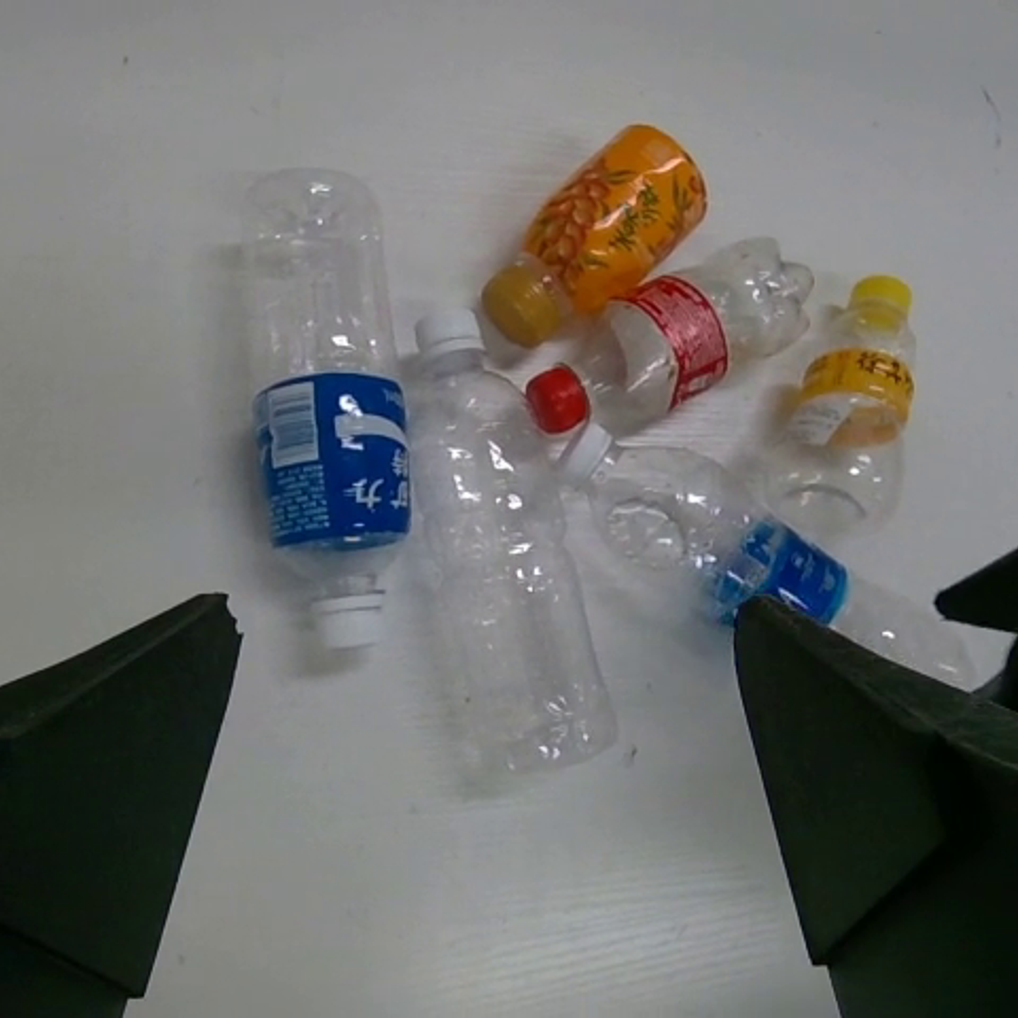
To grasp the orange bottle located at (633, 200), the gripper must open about 58 mm.
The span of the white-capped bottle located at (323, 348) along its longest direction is 216 mm.
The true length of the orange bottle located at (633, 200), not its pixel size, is 123 mm.
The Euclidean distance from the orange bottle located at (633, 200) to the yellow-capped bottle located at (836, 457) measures 161 mm.
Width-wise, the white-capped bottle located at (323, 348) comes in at 62 mm.
